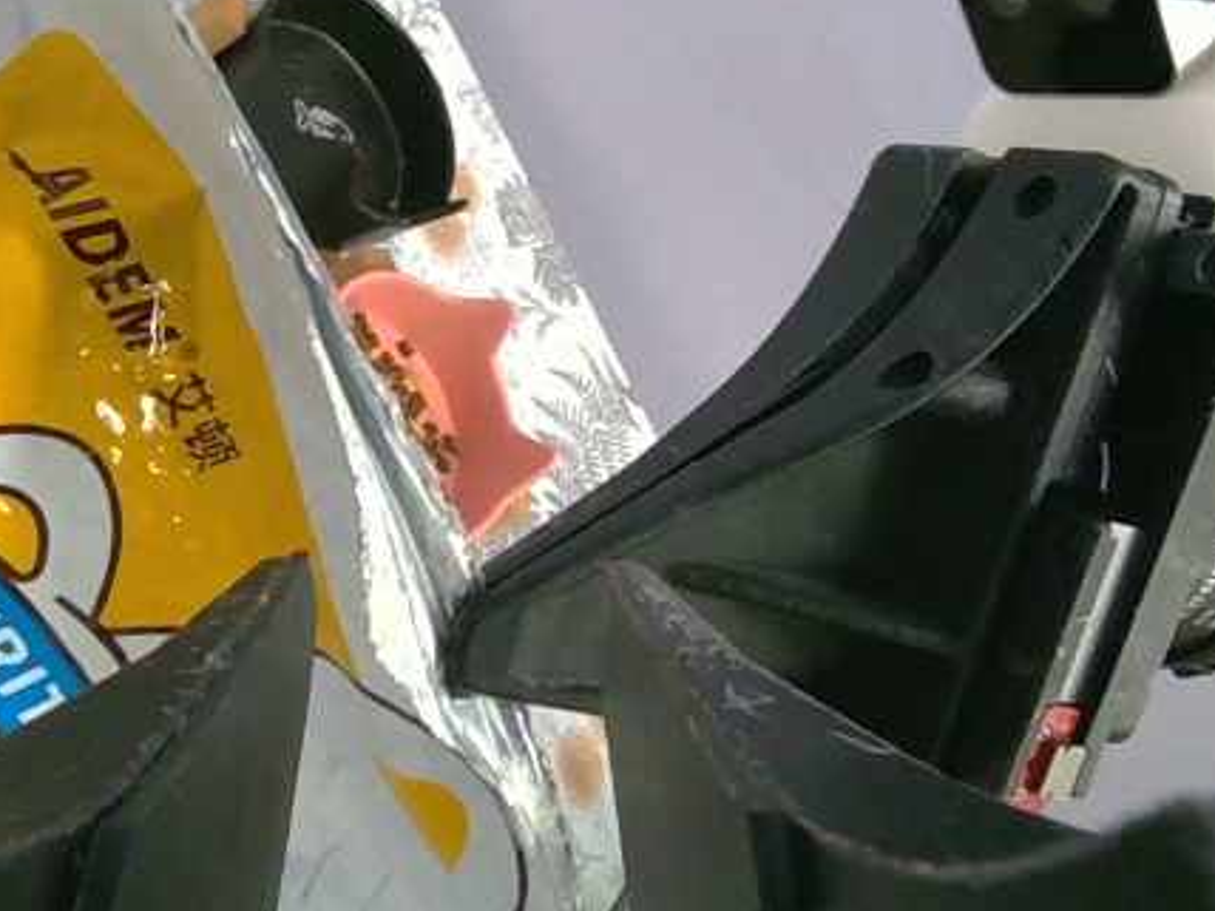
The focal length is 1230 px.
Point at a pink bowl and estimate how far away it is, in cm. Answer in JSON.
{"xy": [432, 336], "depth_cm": 58.6}
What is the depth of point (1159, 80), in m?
0.20
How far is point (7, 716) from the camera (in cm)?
19.6
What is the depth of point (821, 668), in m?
0.19
